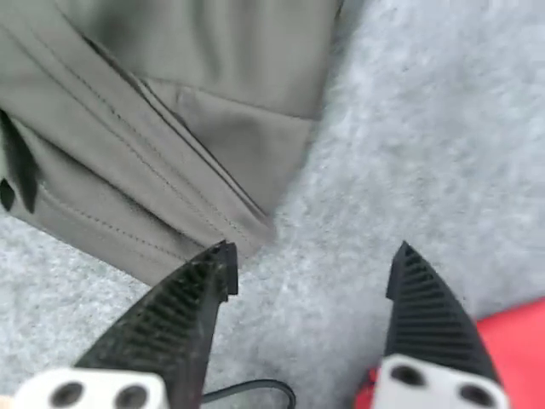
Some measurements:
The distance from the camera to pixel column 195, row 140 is 16.5 centimetres.
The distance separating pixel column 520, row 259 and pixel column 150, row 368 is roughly 19.9 centimetres.
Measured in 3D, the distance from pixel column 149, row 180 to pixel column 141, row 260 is 3.6 centimetres.
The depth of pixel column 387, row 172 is 18.1 centimetres.
